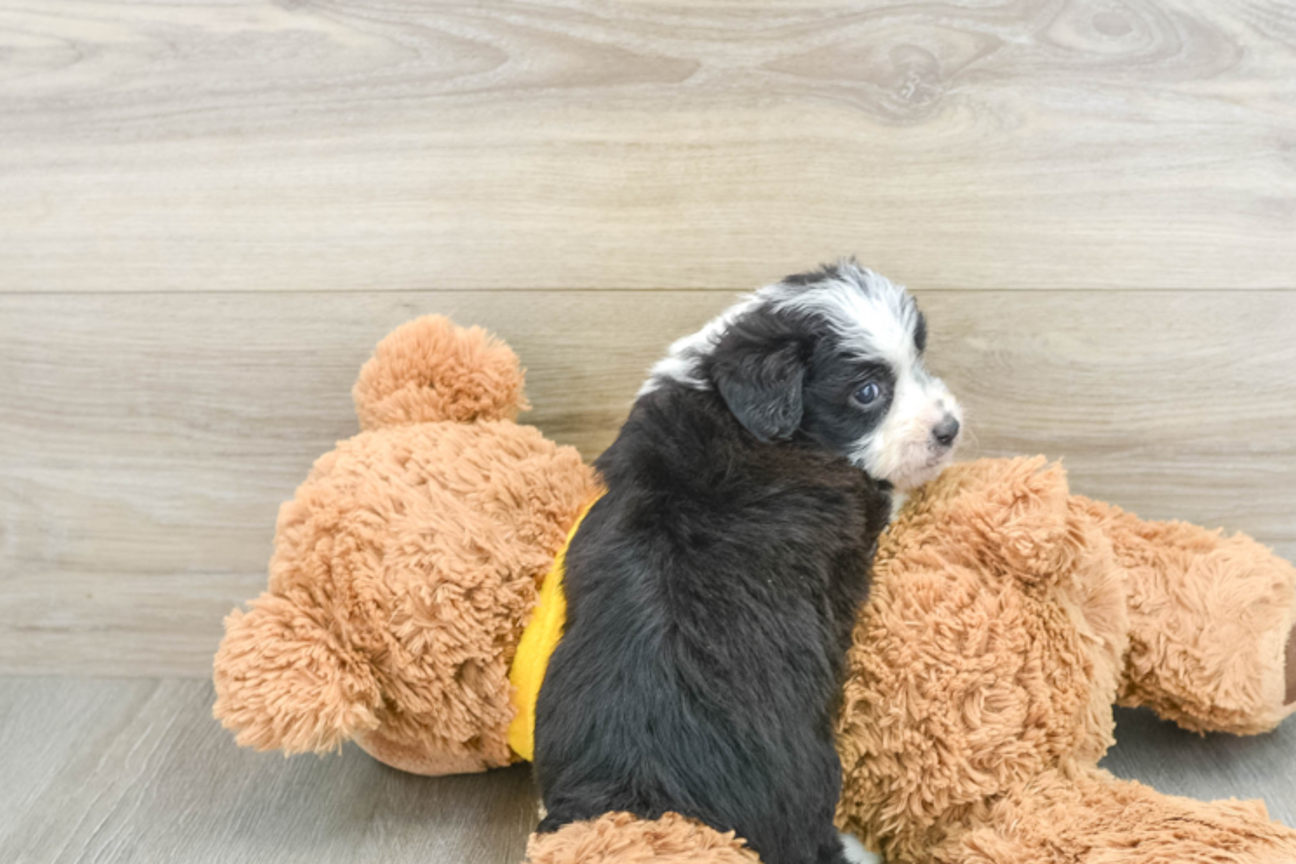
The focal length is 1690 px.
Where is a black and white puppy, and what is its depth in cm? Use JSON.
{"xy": [741, 570], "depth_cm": 72.1}
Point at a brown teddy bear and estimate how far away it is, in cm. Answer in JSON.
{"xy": [911, 718], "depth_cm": 75.4}
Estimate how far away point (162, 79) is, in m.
0.85
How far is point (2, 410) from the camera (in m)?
0.92
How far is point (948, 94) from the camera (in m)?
0.83
